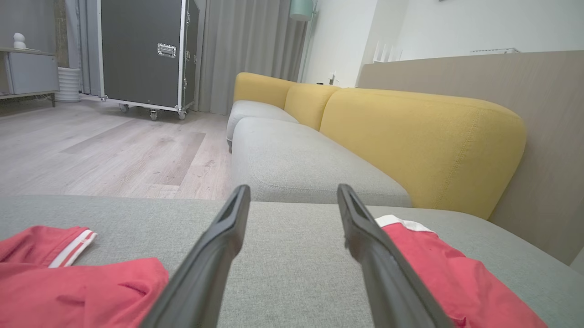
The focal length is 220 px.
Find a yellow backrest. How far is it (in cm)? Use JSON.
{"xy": [443, 141], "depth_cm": 71.7}
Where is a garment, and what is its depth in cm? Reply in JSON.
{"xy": [55, 294], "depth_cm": 14.3}
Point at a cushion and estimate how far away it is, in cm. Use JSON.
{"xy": [293, 164], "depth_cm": 69.6}
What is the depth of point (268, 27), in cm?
314.7
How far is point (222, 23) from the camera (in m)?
2.99
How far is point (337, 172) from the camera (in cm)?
71.9
